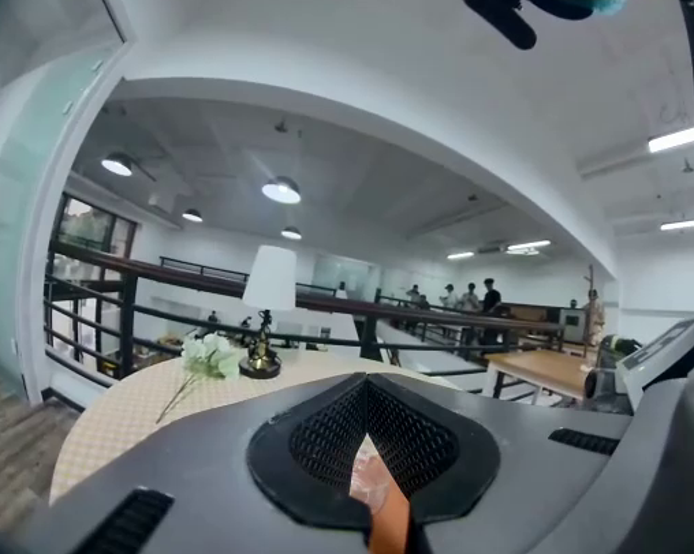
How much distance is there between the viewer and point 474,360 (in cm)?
316.9

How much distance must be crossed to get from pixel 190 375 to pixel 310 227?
488.6 cm

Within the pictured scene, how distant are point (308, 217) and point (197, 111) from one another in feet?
10.655

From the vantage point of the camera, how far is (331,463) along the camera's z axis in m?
0.068

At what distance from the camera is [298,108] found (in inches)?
42.81

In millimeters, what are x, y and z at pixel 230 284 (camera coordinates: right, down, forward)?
(-557, 37, 928)

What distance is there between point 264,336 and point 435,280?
5.248 m

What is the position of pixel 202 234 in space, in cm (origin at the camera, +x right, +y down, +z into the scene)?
(-363.6, -106.4, 464.4)

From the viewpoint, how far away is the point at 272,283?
55.1 cm

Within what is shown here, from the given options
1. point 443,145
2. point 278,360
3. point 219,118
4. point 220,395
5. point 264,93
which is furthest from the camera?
point 219,118

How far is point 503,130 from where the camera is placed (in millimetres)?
1414

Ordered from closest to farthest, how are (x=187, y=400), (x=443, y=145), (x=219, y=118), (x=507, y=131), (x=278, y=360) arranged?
(x=187, y=400)
(x=278, y=360)
(x=443, y=145)
(x=507, y=131)
(x=219, y=118)

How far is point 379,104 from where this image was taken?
107.6 cm

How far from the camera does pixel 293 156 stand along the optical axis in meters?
3.215

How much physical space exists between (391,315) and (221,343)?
0.850 meters

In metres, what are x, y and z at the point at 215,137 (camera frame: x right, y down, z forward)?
(-2.186, -2.264, 2.713)

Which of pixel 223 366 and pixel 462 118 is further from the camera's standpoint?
pixel 462 118

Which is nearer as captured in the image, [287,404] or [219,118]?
[287,404]

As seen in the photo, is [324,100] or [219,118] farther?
[219,118]

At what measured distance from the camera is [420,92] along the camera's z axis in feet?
3.863

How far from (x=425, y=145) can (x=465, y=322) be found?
1271 millimetres

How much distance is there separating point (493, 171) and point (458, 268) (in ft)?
14.494

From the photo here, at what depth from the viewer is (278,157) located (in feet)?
10.750
